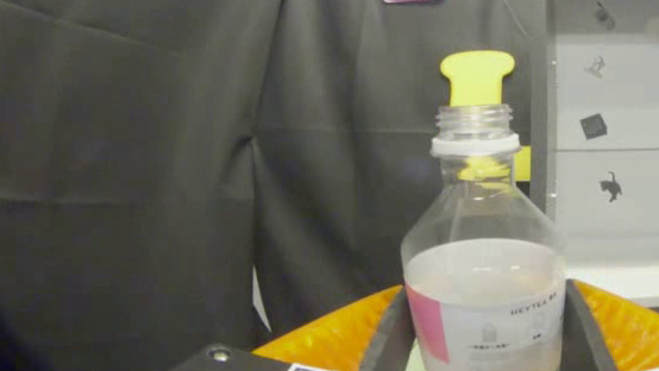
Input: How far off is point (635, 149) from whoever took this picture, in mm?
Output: 462 millimeters
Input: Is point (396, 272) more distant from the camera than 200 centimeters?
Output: No
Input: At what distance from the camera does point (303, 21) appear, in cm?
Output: 100.4 centimeters
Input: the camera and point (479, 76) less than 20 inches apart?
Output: No
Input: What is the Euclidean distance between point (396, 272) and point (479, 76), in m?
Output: 0.586 meters
